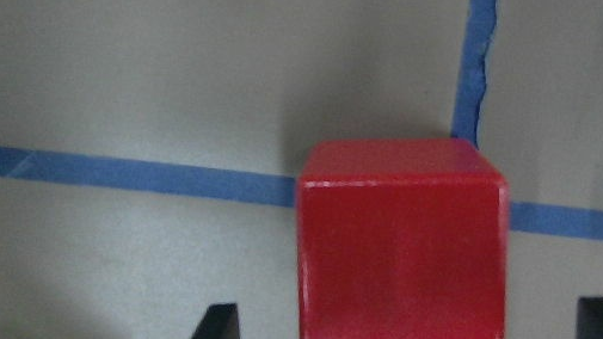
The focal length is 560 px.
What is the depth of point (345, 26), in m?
0.171
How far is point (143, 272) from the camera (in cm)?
18.1
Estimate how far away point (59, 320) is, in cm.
18.3
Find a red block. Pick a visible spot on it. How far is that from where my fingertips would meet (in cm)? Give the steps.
Where the fingertips would meet: pixel (403, 312), depth: about 16.0 cm
Red block: pixel (401, 219), depth: about 12.7 cm
Forward = object depth - fingertip depth = 12.7 - 16.0 = -3.3 cm
Right of the fingertips: about -0.3 cm
Down from the fingertips: about -3.3 cm
Distance = sqrt(forward^2 + right^2 + down^2) = sqrt((-3.3)^2 + (-0.3)^2 + (-3.3)^2) = 4.7 cm
